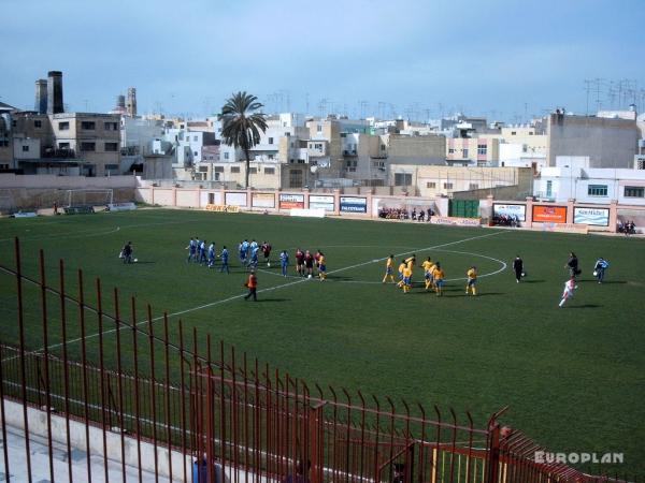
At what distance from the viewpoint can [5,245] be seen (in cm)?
4581

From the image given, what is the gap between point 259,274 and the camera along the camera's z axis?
113 ft

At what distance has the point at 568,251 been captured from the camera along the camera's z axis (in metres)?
43.4

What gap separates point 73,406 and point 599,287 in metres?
23.6

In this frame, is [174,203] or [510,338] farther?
[174,203]

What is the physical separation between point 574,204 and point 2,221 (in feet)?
151

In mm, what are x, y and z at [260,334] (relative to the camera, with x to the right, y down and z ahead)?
(-1931, 2905, 22719)

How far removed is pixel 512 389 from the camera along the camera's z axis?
1761 cm

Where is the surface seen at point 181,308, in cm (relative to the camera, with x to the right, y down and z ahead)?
(-516, 245, 2656)

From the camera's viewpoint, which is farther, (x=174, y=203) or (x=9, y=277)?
(x=174, y=203)

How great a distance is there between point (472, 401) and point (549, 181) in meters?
57.7

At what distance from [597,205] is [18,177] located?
51930mm

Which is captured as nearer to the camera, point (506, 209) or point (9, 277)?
point (9, 277)

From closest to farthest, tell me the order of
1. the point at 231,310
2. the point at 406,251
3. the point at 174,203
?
the point at 231,310 → the point at 406,251 → the point at 174,203

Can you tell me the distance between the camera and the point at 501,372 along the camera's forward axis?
19.0m

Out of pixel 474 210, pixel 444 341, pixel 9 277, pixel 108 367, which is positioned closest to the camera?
pixel 108 367

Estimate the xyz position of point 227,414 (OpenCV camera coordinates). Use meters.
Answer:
(-2.01, 3.67, 15.35)

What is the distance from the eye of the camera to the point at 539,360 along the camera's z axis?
20234 millimetres

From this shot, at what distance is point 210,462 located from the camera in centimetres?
725

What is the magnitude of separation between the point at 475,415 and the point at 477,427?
491 millimetres

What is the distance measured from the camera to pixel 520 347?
21594mm

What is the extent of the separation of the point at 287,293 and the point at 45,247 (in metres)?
20.9

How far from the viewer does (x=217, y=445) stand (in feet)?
44.3
